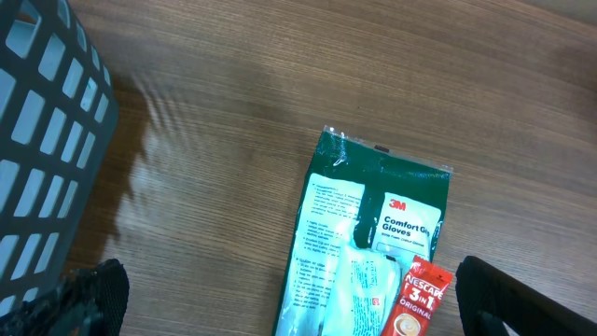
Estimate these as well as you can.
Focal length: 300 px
Input: whats closer to the camera point <548, 142> or point <45, 19>
(A) point <548, 142>
(B) point <45, 19>
Output: (B)
Input: whats closer to the camera point <435, 49> or point <269, 149>
(A) point <269, 149>
(B) point <435, 49>
Output: (A)
Input: whats closer to the camera point <117, 83> or point <109, 292>
(A) point <109, 292>
(B) point <117, 83>
Output: (A)
Input: How far is point <366, 63> away from point <45, 19>?
(A) 57.9 centimetres
(B) 123.0 centimetres
(C) 261.4 centimetres
(D) 27.3 centimetres
Output: (D)
Input: How far into the scene is point <366, 63>, counting from the camera?
(A) 33.1 centimetres
(B) 138.9 centimetres
(C) 67.8 centimetres
(D) 16.2 centimetres
Output: (A)
